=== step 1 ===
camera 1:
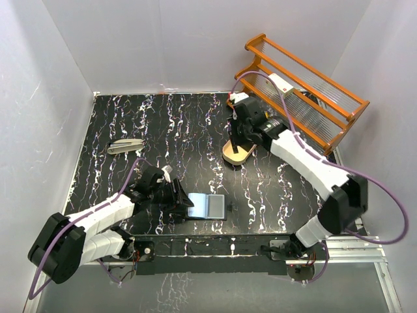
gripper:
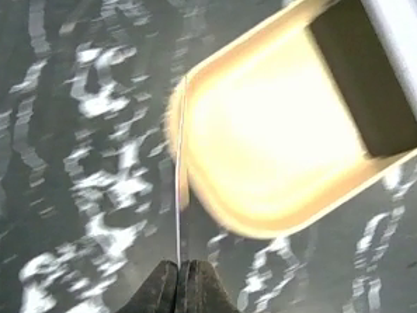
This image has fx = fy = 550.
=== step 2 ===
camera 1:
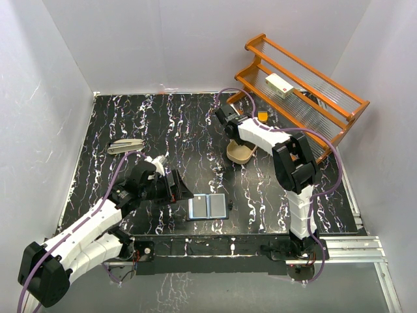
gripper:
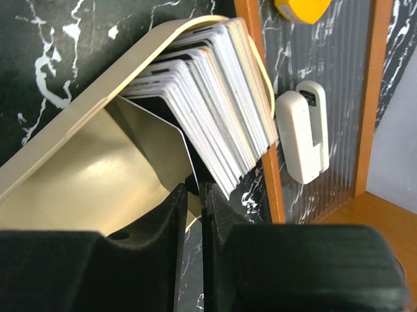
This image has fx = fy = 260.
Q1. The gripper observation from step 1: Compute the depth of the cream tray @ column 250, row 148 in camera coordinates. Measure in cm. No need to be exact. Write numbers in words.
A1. thirty-three centimetres

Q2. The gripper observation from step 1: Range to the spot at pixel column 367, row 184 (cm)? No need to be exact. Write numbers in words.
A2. thirty centimetres

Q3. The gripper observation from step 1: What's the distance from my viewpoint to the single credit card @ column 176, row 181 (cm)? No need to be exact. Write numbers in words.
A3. thirty-three centimetres

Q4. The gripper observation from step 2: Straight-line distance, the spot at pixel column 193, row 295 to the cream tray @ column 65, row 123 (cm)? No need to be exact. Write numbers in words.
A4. twenty-five centimetres

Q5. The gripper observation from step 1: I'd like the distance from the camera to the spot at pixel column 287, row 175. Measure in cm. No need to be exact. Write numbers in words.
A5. thirty-three centimetres

